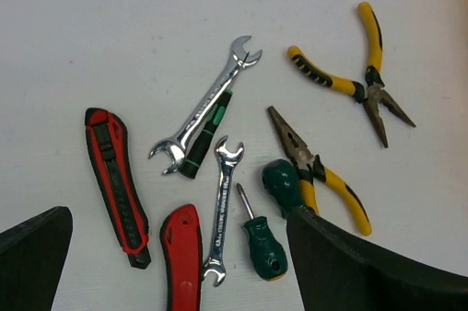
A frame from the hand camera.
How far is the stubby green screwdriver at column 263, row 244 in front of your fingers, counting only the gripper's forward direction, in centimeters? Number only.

8.0

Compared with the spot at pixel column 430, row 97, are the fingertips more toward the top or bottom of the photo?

bottom

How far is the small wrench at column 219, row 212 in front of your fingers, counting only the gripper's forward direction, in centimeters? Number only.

11.7

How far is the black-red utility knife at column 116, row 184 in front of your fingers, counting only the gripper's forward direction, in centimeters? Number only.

12.3

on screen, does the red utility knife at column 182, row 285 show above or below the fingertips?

below

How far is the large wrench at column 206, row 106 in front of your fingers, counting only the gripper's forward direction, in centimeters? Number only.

20.3

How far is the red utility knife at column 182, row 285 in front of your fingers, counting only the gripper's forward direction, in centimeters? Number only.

4.9

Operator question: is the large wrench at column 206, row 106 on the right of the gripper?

yes

